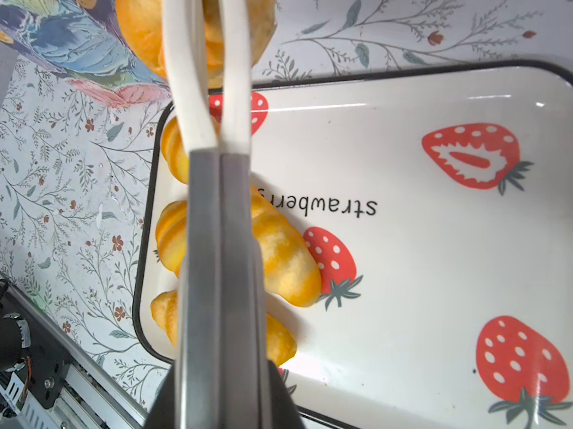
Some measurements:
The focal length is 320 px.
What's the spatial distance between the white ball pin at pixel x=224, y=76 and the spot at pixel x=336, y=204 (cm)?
white ball pin not visible
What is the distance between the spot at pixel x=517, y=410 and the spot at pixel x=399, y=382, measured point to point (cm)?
about 6.8 centimeters
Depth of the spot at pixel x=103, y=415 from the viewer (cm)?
about 34.2 centimeters
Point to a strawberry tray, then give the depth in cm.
x=412, y=265, 27.1 centimeters
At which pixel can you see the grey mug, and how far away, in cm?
not found
